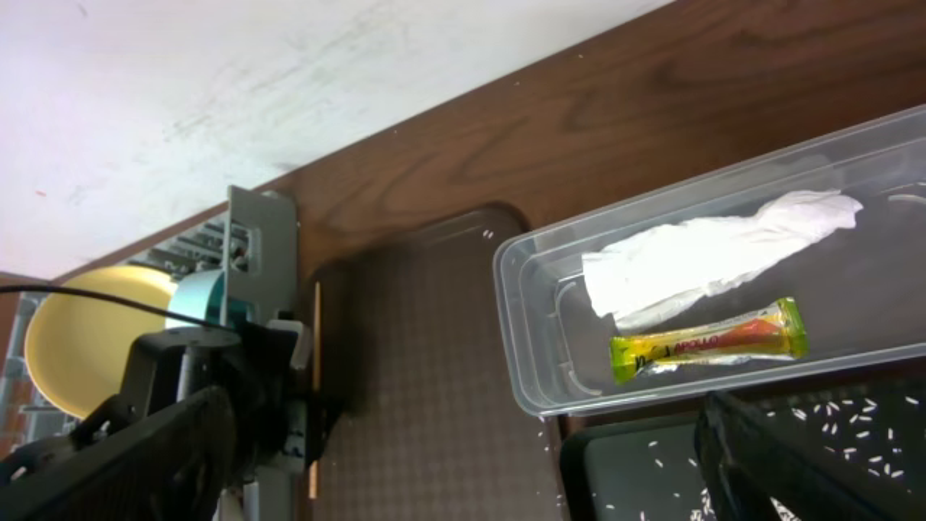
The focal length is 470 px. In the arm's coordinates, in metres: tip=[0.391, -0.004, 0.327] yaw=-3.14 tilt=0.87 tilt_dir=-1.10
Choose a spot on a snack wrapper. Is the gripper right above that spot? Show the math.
Snack wrapper: pixel (763, 335)
Spot straight below the gripper: (657, 421)
Offset right in the picture ≈ 0.081 m
Offset up in the picture ≈ 0.060 m
Picture right, in the arm's axes = (cos(yaw), sin(yaw)) = (cos(-3.14), sin(-3.14)) = (-1.000, -0.002)
Picture up, in the arm's axes = (-sin(yaw), cos(yaw)) = (0.002, -1.000)
Move = offset right × picture right + offset up × picture up = 0.081 × (-1.000, -0.002) + 0.060 × (0.002, -1.000) = (-0.081, -0.060) m
Target = tip + move = (0.391, -0.004) + (-0.081, -0.060) = (0.310, -0.064) m
Distance to move = √((-0.081)² + (-0.060)²) = 0.101 m
Lined up (within 0.02 m)? 0.101 ≥ 0.02, so no
